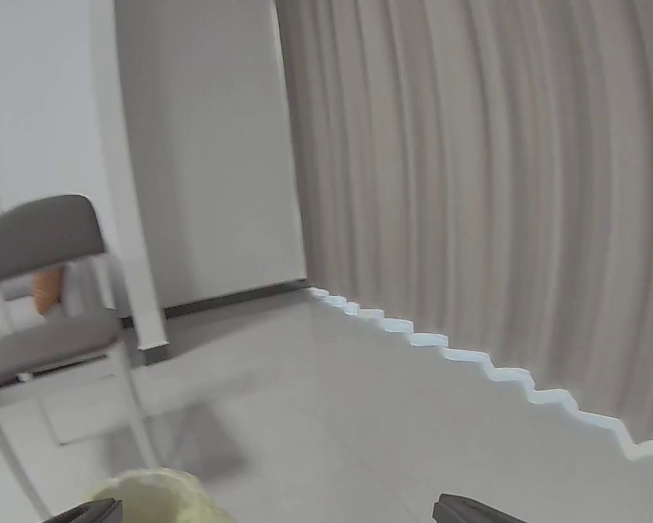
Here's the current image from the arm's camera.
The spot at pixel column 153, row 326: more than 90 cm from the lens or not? Yes
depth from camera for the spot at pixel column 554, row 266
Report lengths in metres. The depth is 0.945 m.
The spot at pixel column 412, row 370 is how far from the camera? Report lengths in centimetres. Somewhere near 126.1 cm.
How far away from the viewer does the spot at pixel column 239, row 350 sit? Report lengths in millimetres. Looks like 1557 mm.
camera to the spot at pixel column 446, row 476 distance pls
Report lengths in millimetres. The depth is 710 mm.
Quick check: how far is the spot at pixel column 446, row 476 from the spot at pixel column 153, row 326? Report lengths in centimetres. My estimate is 136.3 cm.
